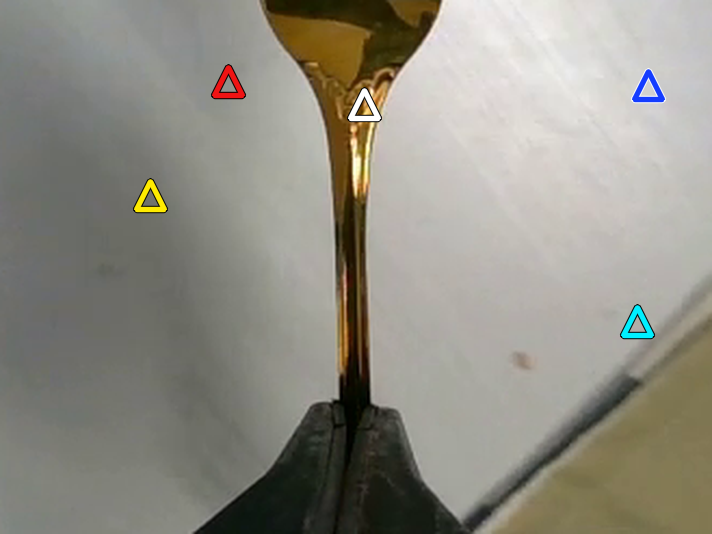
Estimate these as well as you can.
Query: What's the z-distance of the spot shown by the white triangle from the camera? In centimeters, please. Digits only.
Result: 12.7
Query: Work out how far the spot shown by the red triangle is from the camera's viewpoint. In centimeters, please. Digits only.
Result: 22.4
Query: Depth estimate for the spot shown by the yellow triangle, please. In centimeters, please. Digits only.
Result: 23.0
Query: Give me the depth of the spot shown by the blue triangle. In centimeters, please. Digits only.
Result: 23.3
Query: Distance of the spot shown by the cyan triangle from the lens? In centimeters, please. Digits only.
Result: 25.1
